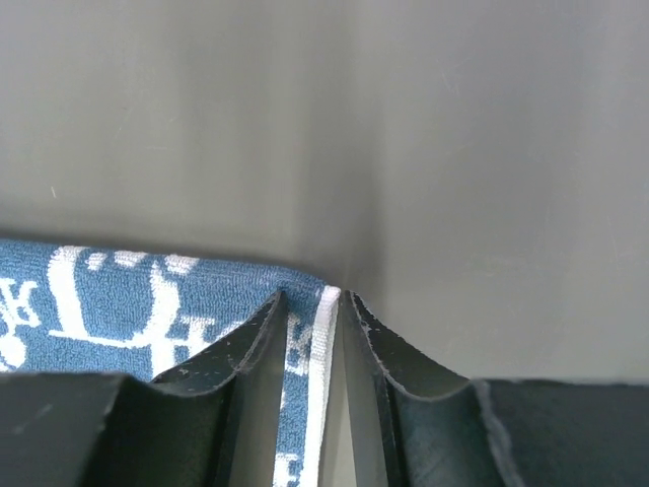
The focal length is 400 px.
camera depth of pixel [567, 72] (cm) = 12.6
pixel [293, 164] depth estimate (cm) = 14.4
front-most of pixel [645, 108], pixel [262, 377] = pixel [262, 377]
pixel [67, 164] distance from lens (cm) = 15.5
pixel [22, 266] vs pixel [503, 74] nearer camera = pixel [503, 74]
distance from pixel [22, 266] to pixel [645, 108] (cm) = 22.8
dist pixel [262, 377] to pixel [567, 72] (cm) = 13.1
